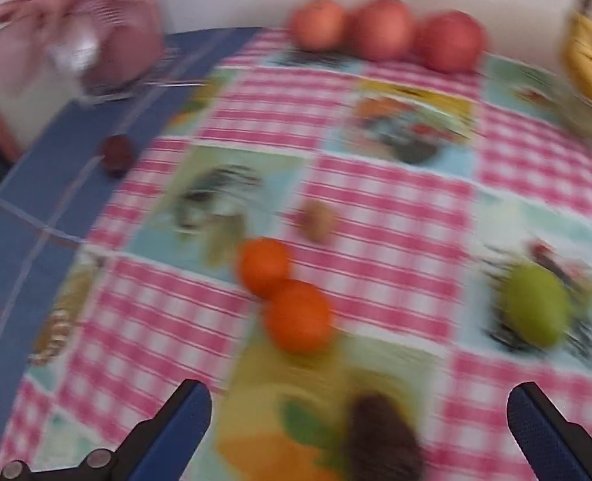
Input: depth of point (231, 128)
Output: It's 0.315 meters away.
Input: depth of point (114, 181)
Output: It's 0.312 meters away.
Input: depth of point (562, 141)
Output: It's 0.255 meters away.
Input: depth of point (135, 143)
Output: It's 0.341 meters away.
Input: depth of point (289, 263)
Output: It's 0.203 meters away.
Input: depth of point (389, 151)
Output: It's 0.266 meters away.
